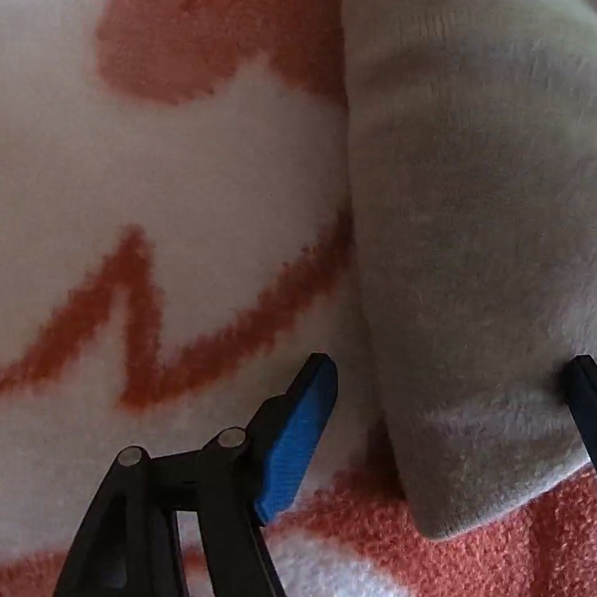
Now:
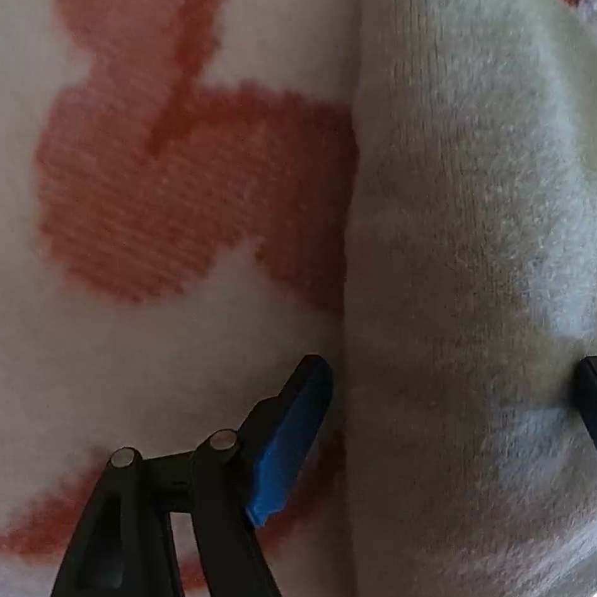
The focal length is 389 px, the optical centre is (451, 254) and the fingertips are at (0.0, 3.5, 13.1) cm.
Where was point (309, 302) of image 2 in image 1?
[314, 91]
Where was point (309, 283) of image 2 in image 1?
[313, 76]
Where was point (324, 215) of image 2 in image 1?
[319, 28]
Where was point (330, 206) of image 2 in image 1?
[323, 22]
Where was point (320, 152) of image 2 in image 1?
out of view
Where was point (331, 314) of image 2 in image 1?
[335, 106]
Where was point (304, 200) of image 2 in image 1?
[303, 21]
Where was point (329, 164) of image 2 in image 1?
out of view
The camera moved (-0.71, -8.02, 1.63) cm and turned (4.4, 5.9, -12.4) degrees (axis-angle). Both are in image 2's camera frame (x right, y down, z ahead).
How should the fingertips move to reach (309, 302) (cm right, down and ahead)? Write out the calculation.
Same point in image 1: (314, 91)
Lens distortion: too large to triangulate
Depth: about 11.6 cm
Right of the camera: about -4.5 cm
Down from the camera: about 1.5 cm
Offset = (right, down, depth) - fingertips = (-4.5, 1.5, 11.6) - (0.0, 3.5, 13.1) = (-4.5, -2.0, -1.5) cm
Between the fingers? no
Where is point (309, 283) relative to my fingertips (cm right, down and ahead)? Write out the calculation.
Same point in image 1: (313, 76)
Lens distortion: too large to triangulate
Depth: about 11.6 cm
Right of the camera: about -4.4 cm
Down from the camera: about 0.9 cm
Offset = (right, down, depth) - fingertips = (-4.4, 0.9, 11.6) - (0.0, 3.5, 13.1) = (-4.4, -2.6, -1.5) cm
Between the fingers? no
